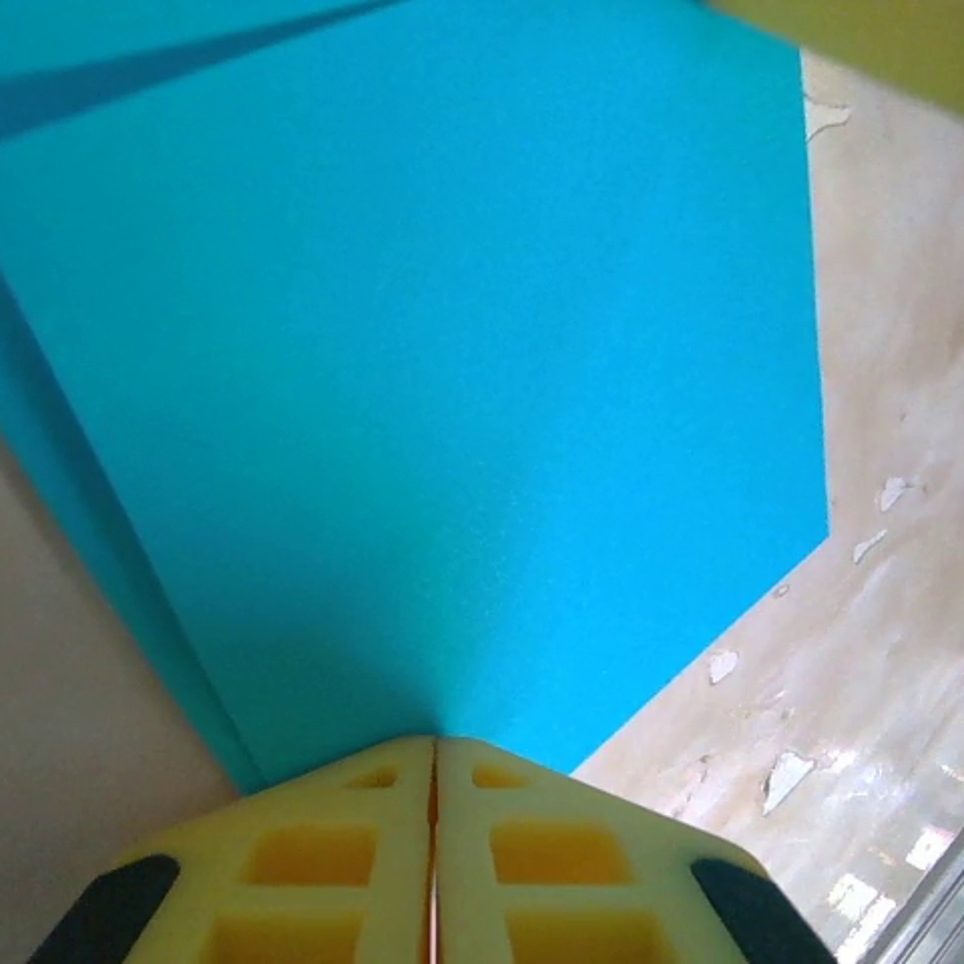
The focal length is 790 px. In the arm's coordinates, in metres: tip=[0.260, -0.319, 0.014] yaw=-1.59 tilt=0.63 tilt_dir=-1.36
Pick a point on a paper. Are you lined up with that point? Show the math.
Paper: pixel (438, 382)
Going straight down, the gripper lands at: (427, 773)
Error right in the picture ≈ 0.000 m
Error up in the picture ≈ 0.047 m
Picture right, in the arm's axes = (cos(yaw), sin(yaw)) = (cos(-1.59), sin(-1.59)) = (-0.019, -1.000)
Picture up, in the arm's axes = (-sin(yaw), cos(yaw)) = (1.000, -0.019)
Move = error right × picture right + error up × picture up = 0.000 × (-0.019, -1.000) + 0.047 × (1.000, -0.019) = (0.047, -0.001) m
Goal = tip + move = (0.260, -0.319) + (0.047, -0.001) = (0.307, -0.320) m
Distance to move = √(0.047² + (-0.001)²) = 0.047 m
Lined up (within 0.02 m)? 0.047 ≥ 0.02, so no
